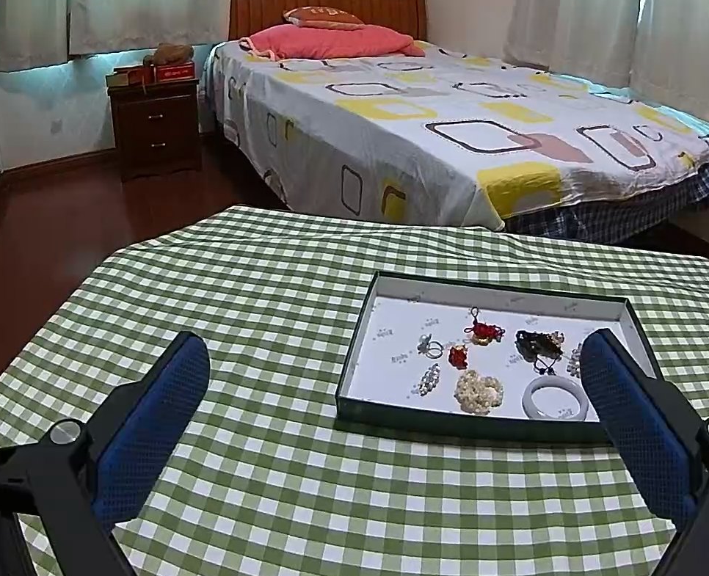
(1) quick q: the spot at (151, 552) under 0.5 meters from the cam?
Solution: yes
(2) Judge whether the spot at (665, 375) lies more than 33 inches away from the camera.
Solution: no
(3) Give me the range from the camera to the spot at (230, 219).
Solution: About 773 millimeters from the camera.
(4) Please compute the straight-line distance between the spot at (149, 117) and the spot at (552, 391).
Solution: Approximately 2159 millimeters.
